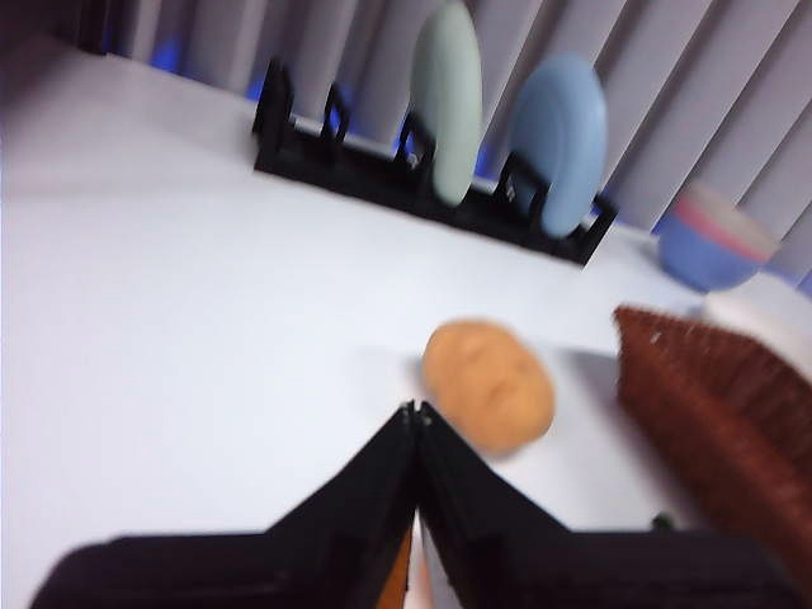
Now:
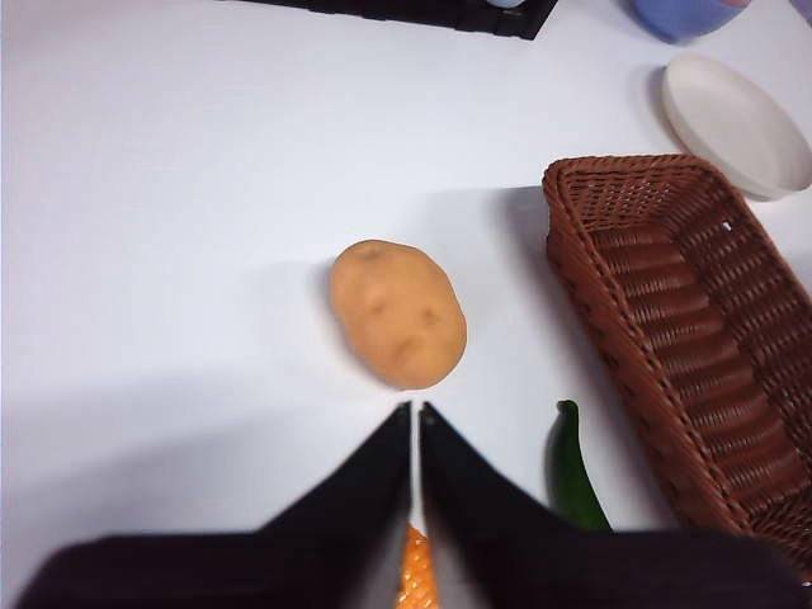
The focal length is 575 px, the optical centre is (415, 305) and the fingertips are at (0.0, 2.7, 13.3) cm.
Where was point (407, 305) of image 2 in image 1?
[501, 353]
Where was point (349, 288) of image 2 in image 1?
[446, 345]
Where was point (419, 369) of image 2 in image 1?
[512, 411]
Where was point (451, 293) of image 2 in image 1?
[539, 364]
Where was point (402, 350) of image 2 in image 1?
[497, 392]
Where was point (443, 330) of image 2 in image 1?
[535, 382]
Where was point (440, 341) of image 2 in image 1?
[533, 390]
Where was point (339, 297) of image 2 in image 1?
[435, 359]
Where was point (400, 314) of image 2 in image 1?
[494, 360]
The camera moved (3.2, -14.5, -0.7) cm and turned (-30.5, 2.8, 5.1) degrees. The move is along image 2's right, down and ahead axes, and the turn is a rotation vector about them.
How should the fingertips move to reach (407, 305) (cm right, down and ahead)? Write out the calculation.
Same point in image 1: (501, 353)
Lens distortion: small
With the camera's turn undone = (501, 353) rotated by (30.5, -2.8, -5.1) degrees = (469, 21)
Disparity in y = 21 - 305 = -284 px
Pixels from centre = 21 - 305 = -284 px
Depth = (focal length * move down - pixels from centre * move ahead) / disparity = (575 * (-14.5) - (-284) * (-0.7)) / (-284) = (-8337.5 - 198.8) / (-284) = -8536.3 / (-284) = 30.1 cm
Right of the camera = (x - centre x) * depth / focal length = (407 - 415) * 30.1 / 575 = -0.4 cm
Down from the camera = (y - centre y) * depth / focal length = (305 - 305) * 30.1 / 575 = 0.0 cm
Offset = (right, down, depth) - fingertips = (-0.4, 0.0, 30.1) - (0.0, 2.7, 13.3) = (-0.4, -2.7, 16.8) cm
Would the fingertips close on that exact spot? no
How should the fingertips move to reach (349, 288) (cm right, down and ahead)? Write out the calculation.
Same point in image 1: (446, 345)
Lens distortion: small
With the camera's turn undone = (446, 345) rotated by (30.5, -2.8, -5.1) degrees = (408, 17)
Disparity in y = 17 - 288 = -271 px
Pixels from centre = 17 - 305 = -288 px
Depth = (focal length * move down - pixels from centre * move ahead) / disparity = (575 * (-14.5) - (-288) * (-0.7)) / (-271) = (-8337.5 - 201.6) / (-271) = -8539.1 / (-271) = 31.5 cm
Right of the camera = (x - centre x) * depth / focal length = (349 - 415) * 31.5 / 575 = -3.6 cm
Down from the camera = (y - centre y) * depth / focal length = (288 - 305) * 31.5 / 575 = -0.9 cm
Offset = (right, down, depth) - fingertips = (-3.6, -0.9, 31.5) - (0.0, 2.7, 13.3) = (-3.6, -3.6, 18.2) cm
Would the fingertips close on that exact spot? no
